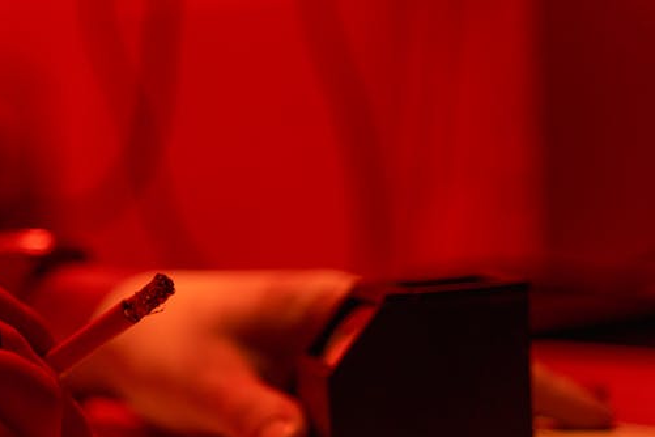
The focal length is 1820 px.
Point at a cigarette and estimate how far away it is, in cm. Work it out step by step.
Pixel: (110, 323)
Edge pixels: (50, 365), (173, 281)
Apparent span = √((173 - 50)² + (365 - 281)²) = 149 px
Real span ≈ 3.9 cm
Depth = focal length × real span / apparent span = 1820 × 3.9 / 149 = 47.6 cm
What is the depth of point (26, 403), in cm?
44.9
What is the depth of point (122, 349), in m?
0.653
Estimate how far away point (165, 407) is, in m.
0.620
